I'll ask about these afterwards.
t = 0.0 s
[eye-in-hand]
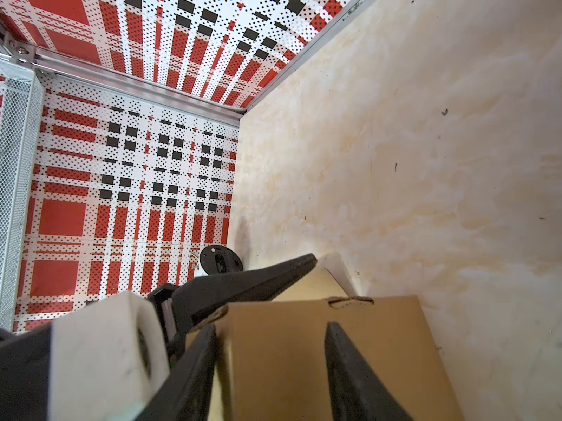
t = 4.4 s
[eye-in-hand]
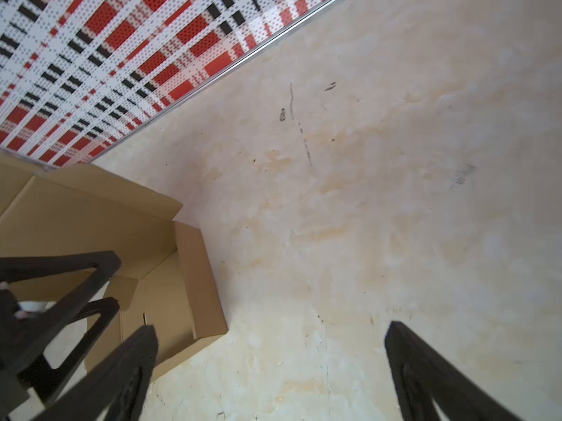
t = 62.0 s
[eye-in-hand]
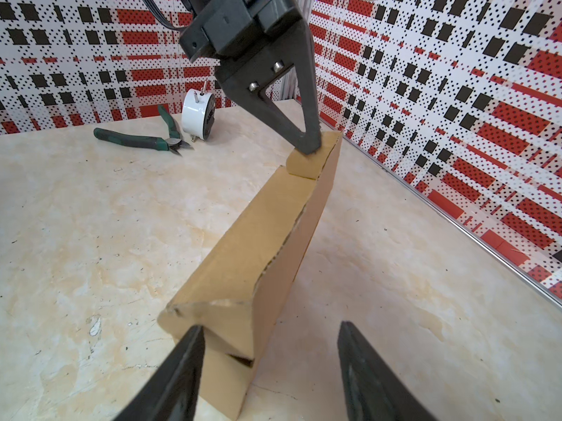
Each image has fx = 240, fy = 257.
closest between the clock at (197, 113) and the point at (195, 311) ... point at (195, 311)
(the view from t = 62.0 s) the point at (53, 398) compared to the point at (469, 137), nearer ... point at (53, 398)
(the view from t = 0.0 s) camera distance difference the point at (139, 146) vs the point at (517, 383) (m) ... 0.40
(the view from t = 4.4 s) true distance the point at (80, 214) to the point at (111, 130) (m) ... 0.50
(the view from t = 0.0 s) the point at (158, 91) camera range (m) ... 0.53
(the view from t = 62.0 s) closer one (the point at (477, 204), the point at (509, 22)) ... point at (509, 22)
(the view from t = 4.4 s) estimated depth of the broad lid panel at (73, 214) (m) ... 0.24
